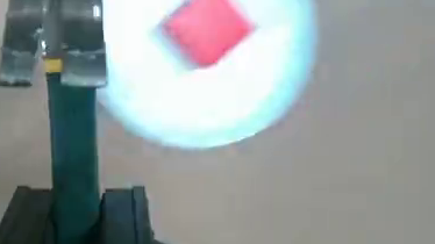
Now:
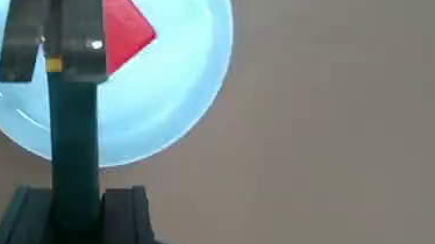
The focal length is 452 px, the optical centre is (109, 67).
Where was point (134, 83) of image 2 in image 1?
[239, 69]
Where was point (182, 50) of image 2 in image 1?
[278, 40]
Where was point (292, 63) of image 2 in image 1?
[370, 51]
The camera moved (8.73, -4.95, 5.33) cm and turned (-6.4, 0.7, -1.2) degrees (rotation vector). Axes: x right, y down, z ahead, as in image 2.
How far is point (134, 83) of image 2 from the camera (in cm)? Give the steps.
Match in image 1: (239, 69)
Lens distortion: small
Corrected for the turn = (239, 69) rotated by (6.4, -0.7, 1.2) degrees = (234, 21)
Disparity in x = 234 - 134 = 100 px
Pixels from centre = 234 - 109 = 125 px
Depth = (focal length * move right - pixels from centre * move ahead) / disparity = (452 * 8.73 - 125 * 5.33) / 100 = (3945.96 - 666.25) / 100 = 3279.71 / 100 = 32.8 cm
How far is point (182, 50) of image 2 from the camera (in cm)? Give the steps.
Match in image 1: (278, 40)
Lens distortion: small
Corrected for the turn = (278, 40) rotated by (6.4, -0.7, 1.2) degrees = (275, -7)
Disparity in x = 275 - 182 = 93 px
Pixels from centre = 275 - 109 = 166 px
Depth = (focal length * move right - pixels from centre * move ahead) / disparity = (452 * 8.73 - 166 * 5.33) / 93 = (3945.96 - 884.78) / 93 = 3061.18 / 93 = 32.9 cm
